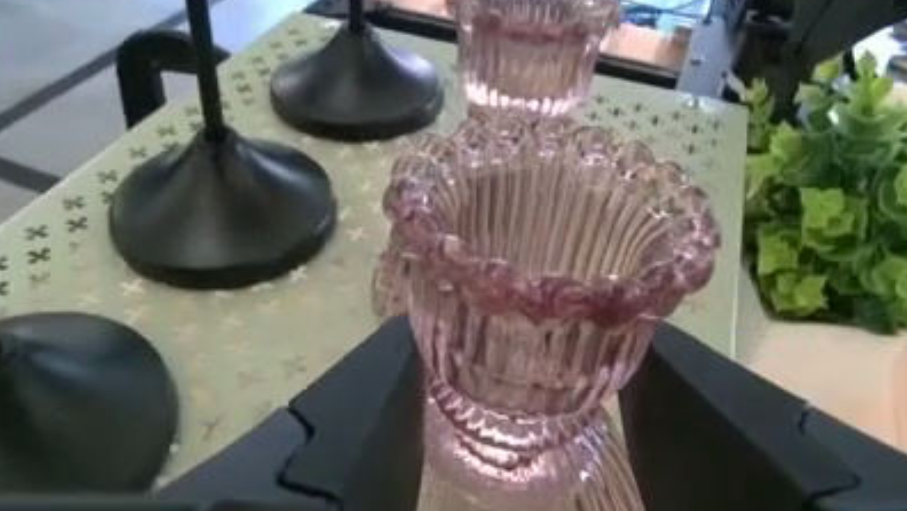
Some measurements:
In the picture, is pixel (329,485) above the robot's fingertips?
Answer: No.
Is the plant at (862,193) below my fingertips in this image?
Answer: No.
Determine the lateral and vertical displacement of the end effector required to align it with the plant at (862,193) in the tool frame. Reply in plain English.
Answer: Aligning the claw with the plant at (862,193) in the gripper's own frame takes 5.8 inches to the right and 1.3 inches down.
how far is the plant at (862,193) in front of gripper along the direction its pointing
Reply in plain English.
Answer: Projected onto the approach axis, the distance from the fingertips to the plant at (862,193) comes to 7.1 inches.
